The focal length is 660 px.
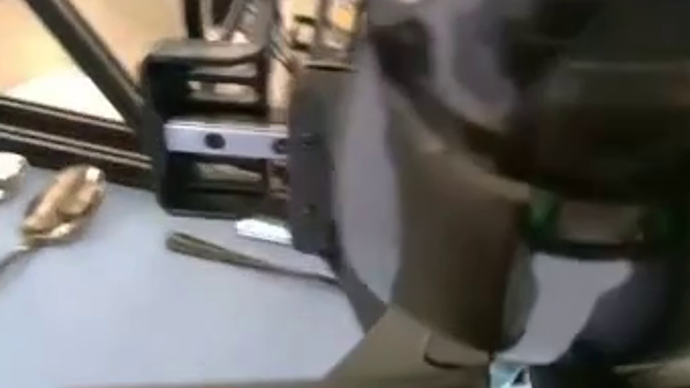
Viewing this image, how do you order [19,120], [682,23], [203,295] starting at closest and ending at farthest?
[682,23] < [203,295] < [19,120]

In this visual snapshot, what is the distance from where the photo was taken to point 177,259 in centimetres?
47.3

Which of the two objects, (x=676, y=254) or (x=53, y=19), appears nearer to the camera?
(x=676, y=254)

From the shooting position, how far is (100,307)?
421 mm

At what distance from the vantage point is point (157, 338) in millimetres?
405

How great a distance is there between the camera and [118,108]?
0.516 metres

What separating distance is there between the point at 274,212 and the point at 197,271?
256 millimetres

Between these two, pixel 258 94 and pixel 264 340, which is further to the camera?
pixel 264 340

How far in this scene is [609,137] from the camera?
0.052 meters

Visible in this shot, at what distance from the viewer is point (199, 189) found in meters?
0.223

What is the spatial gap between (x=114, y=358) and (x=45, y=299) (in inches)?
2.58

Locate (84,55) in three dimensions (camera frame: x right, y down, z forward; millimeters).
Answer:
(-187, -101, 501)

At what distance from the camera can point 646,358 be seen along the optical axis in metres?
0.060

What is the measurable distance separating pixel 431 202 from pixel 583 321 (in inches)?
0.72

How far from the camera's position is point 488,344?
6.5 centimetres

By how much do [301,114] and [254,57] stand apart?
0.031 meters

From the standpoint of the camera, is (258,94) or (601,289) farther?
(258,94)

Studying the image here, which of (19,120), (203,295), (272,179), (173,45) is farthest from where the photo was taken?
(19,120)

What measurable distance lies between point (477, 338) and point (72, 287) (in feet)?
1.339

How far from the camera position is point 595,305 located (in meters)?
0.059

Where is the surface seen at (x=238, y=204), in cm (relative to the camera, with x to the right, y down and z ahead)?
(-3.4, 0.3, 22.4)

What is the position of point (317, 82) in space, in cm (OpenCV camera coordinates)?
(-0.7, -3.0, 17.7)

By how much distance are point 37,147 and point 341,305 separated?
272mm
